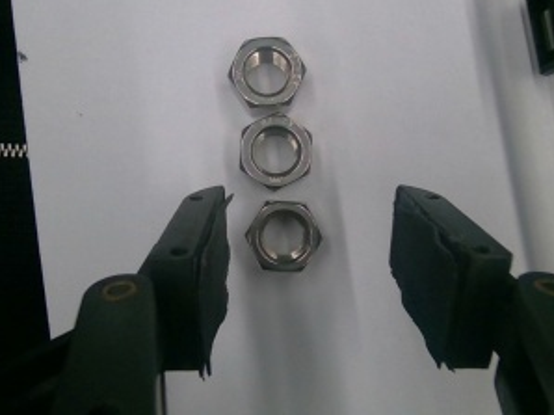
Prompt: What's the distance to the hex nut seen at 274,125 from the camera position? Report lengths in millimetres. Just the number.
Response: 120

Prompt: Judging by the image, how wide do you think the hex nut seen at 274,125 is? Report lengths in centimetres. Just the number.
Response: 2.1

